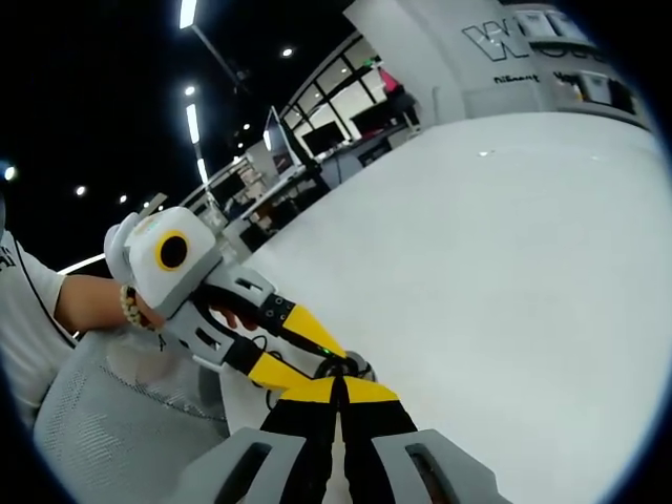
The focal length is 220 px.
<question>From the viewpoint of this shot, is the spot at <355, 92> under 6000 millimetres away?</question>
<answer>yes</answer>
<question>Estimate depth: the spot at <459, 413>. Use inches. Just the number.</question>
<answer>3.5</answer>
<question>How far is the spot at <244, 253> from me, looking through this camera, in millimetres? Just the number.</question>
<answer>3823</answer>
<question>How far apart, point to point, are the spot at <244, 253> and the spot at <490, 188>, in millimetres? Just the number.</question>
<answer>4086</answer>
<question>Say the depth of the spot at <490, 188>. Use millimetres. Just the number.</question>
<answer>234</answer>
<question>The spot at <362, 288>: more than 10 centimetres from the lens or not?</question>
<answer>yes</answer>
